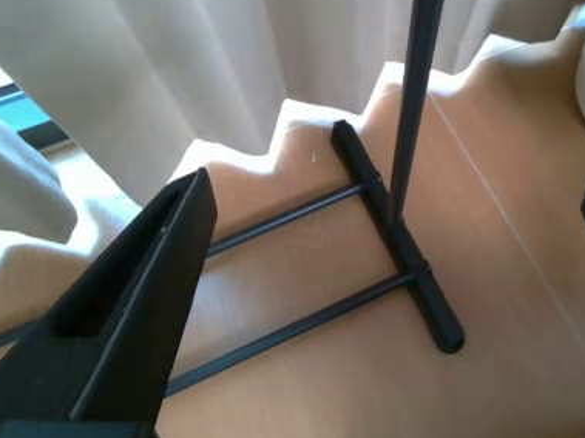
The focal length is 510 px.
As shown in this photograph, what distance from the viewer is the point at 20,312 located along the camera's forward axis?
0.807 metres

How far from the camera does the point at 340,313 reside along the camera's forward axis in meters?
0.733

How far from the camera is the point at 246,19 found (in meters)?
0.608

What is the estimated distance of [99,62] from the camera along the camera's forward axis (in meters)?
0.578

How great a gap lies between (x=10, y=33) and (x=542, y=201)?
2.380 feet

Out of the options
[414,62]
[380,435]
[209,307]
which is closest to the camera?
[414,62]

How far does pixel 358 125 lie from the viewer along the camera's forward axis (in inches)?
33.78

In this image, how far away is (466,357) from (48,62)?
62.0 cm

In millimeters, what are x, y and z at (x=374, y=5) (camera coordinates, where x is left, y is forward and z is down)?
(-108, 648, -281)

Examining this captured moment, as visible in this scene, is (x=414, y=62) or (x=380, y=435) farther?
(x=380, y=435)

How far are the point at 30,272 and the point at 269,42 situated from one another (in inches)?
19.83

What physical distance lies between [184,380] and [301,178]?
1.149 feet

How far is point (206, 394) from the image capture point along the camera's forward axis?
2.388 feet

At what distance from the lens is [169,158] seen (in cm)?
78.3

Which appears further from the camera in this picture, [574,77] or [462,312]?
[574,77]

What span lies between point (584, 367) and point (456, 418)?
7.81 inches

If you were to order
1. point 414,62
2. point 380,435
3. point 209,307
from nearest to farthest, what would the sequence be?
point 414,62 → point 380,435 → point 209,307

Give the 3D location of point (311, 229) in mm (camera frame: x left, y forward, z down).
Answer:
(-32, 803, 15)

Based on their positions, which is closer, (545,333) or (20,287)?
(545,333)

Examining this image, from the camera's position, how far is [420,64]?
0.406 metres

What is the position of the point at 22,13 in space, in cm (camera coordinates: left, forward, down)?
(23.7, 48.1, -18.4)

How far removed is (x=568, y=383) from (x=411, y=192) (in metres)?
0.364

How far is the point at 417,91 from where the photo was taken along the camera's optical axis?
0.440 m
